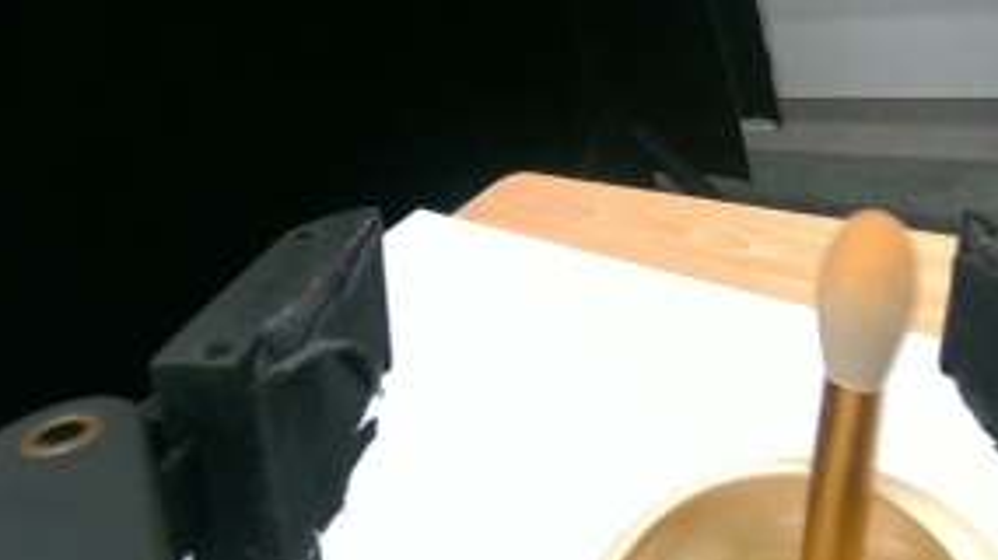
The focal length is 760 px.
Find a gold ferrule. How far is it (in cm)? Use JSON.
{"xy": [838, 491], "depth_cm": 15.6}
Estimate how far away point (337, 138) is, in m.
1.254
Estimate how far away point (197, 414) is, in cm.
6.6
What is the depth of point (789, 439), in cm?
31.8
